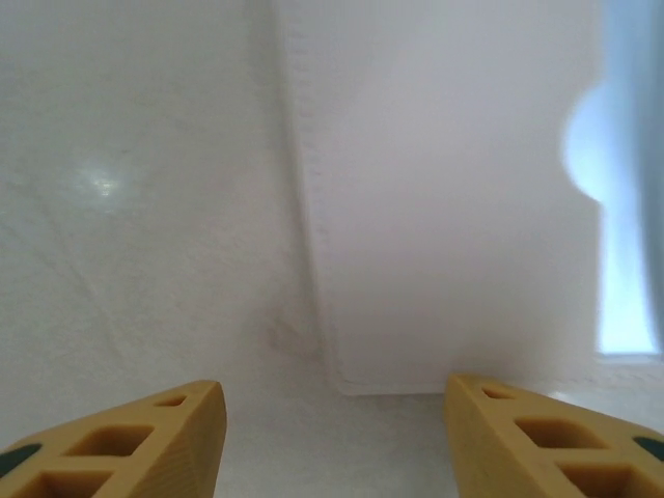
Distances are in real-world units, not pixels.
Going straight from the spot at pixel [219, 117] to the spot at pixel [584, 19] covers 3 in.
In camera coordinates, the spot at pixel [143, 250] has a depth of 4 in.
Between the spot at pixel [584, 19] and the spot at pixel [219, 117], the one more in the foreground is the spot at pixel [584, 19].
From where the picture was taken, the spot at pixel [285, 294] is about 4 in away.
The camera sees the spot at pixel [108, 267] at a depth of 4 in.
